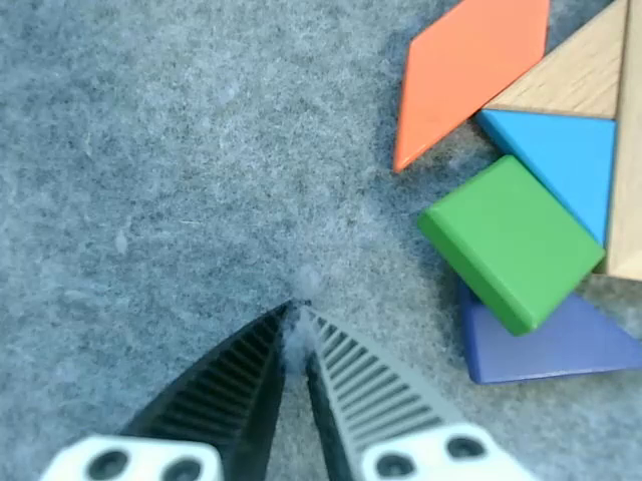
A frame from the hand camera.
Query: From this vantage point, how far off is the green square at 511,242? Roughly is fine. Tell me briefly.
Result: Looks like 111 mm.
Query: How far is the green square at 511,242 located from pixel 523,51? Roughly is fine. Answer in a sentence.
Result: I get 52 mm.
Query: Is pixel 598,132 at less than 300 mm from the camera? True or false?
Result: true
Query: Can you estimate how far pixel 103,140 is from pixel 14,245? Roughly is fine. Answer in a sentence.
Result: It's about 42 mm.
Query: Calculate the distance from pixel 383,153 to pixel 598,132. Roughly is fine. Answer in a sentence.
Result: My estimate is 56 mm.
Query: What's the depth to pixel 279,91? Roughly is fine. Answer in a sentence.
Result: Its depth is about 132 mm.
